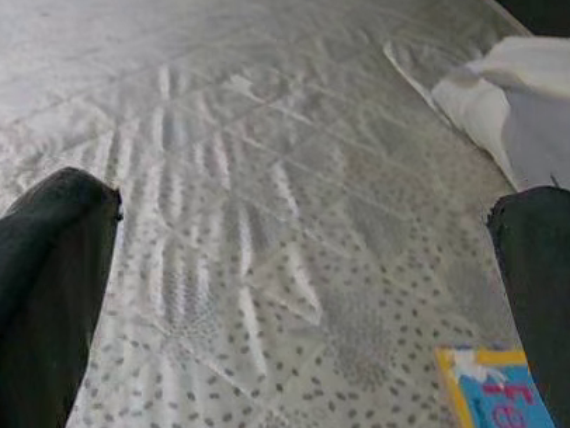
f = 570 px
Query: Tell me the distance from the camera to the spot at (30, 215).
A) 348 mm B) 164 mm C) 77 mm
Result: C
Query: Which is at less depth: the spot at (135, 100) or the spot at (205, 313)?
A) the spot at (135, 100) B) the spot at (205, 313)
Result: B
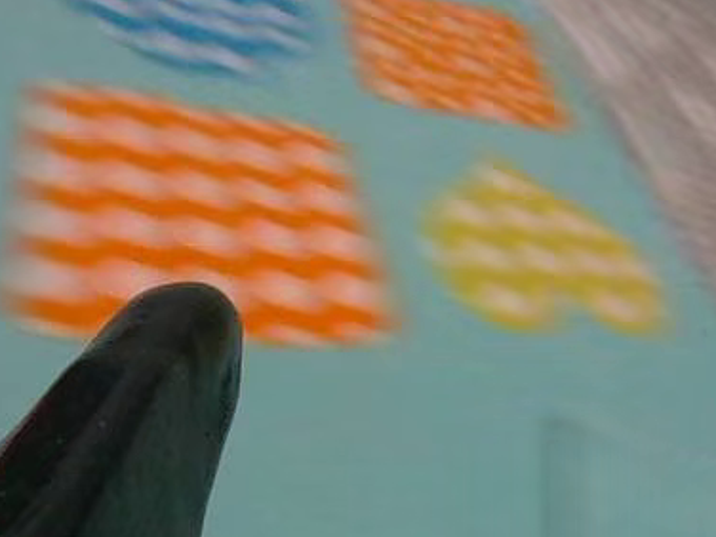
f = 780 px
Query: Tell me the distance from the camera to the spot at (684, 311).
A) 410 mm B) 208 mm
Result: A
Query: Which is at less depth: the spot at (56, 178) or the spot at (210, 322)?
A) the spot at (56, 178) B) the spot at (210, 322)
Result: B
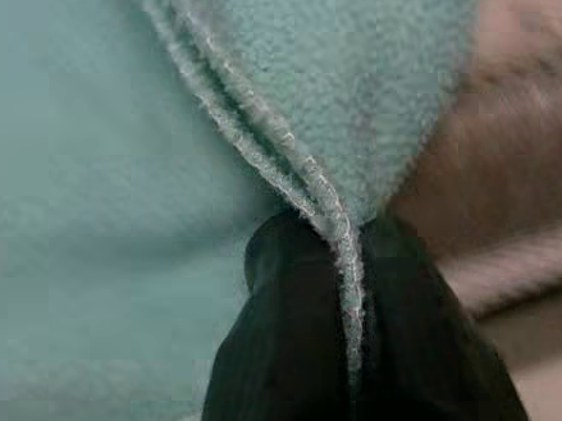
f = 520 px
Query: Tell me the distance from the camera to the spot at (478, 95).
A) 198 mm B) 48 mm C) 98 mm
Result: C
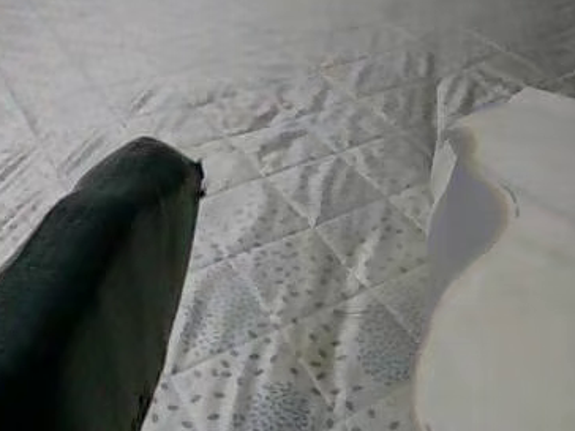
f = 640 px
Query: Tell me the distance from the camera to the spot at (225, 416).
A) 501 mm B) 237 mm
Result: A
